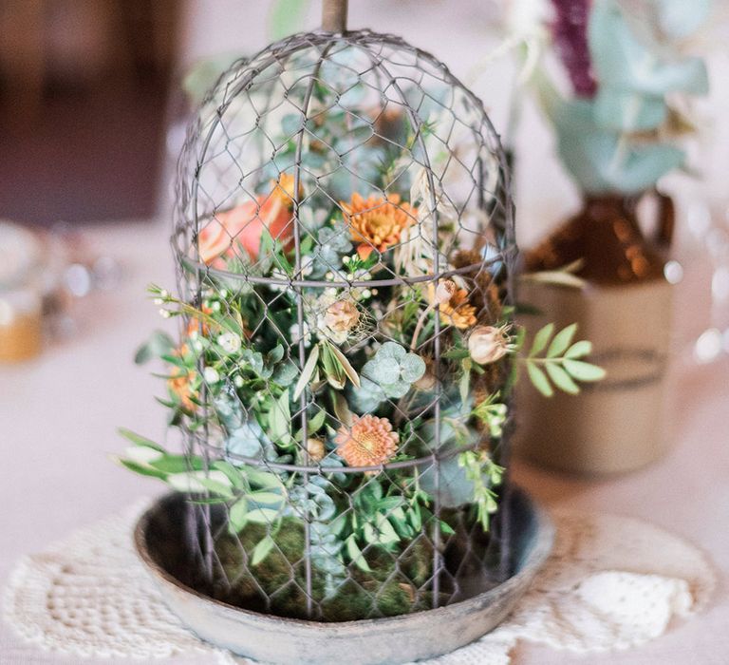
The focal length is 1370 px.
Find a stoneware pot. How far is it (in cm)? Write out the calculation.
Position in the image: (345, 634)
Edges: (168, 602), (524, 591)
Size in pixels = √((524 - 168)² + (602 - 591)²) = 356 px
True size ≈ 17.2 cm
Distance from the camera = focal length × true size / size in pixels = 1370 × 17.2 / 356 = 66.2 cm
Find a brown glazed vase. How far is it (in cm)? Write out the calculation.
Position in the image: (614, 337)
Edges: (589, 474), (618, 197)
Size in pixels = √((618 - 589)² + (474 - 197)²) = 279 px
True size ≈ 17.6 cm
Distance from the camera = focal length × true size / size in pixels = 1370 × 17.6 / 279 = 86.4 cm
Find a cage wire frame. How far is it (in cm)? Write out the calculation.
Position in the image: (205, 273)
Edges: (333, 35), (371, 615)
Size in pixels = √((371 - 333)² + (615 - 35)²) = 581 px
True size ≈ 29.3 cm
Distance from the camera = focal length × true size / size in pixels = 1370 × 29.3 / 581 = 69.1 cm
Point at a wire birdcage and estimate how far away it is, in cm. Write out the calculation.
Position in the image: (343, 330)
Edges: (338, 35), (347, 615)
Size in pixels = √((347 - 338)² + (615 - 35)²) = 580 px
True size ≈ 28.6 cm
Distance from the camera = focal length × true size / size in pixels = 1370 × 28.6 / 580 = 67.6 cm
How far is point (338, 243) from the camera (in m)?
0.652
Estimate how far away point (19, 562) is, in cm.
76.3
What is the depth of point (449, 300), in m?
0.656
